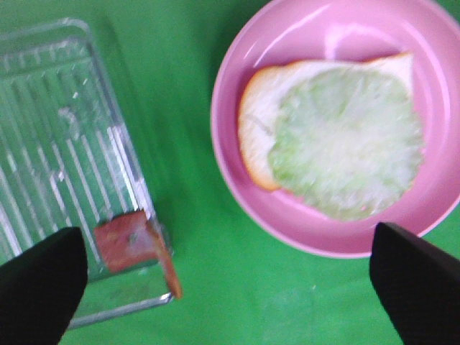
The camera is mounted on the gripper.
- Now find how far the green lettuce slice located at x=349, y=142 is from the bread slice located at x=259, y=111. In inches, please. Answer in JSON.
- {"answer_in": 2.7}
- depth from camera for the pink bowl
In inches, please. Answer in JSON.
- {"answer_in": 10.0}
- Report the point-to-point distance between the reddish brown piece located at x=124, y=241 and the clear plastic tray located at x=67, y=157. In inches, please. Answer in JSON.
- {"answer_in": 3.0}
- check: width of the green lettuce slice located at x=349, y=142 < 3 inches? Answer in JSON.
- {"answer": false}
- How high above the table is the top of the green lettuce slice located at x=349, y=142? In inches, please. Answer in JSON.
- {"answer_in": 1.1}
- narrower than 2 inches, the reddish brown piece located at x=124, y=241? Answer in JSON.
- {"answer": true}
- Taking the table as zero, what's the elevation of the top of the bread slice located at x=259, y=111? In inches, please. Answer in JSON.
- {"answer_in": 1.1}
